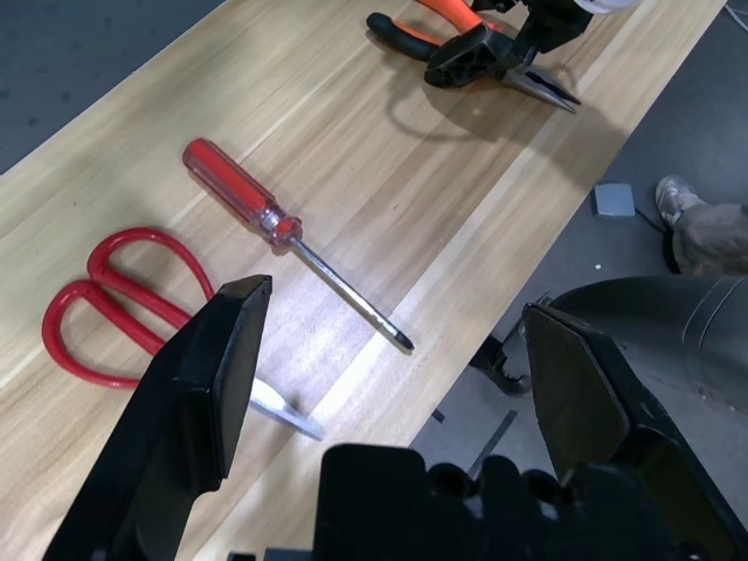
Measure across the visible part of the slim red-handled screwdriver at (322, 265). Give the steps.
Physical size ≈ 18.1 cm
Edges: (188, 145), (413, 346)
Size in pixels = √((413 − 188)² + (346 − 145)²) = 302 px
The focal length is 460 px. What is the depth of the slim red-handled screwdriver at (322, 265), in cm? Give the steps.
Distance from the camera = focal length × physical size ÷ size in pixels = 460 × 18.1 ÷ 302 = 27.6 cm
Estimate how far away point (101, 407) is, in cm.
25.2
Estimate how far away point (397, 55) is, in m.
0.319
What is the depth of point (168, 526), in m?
0.075
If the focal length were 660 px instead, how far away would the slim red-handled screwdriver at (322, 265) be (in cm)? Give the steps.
Distance from the camera = focal length × physical size ÷ size in pixels = 660 × 18.1 ÷ 302 = 39.6 cm
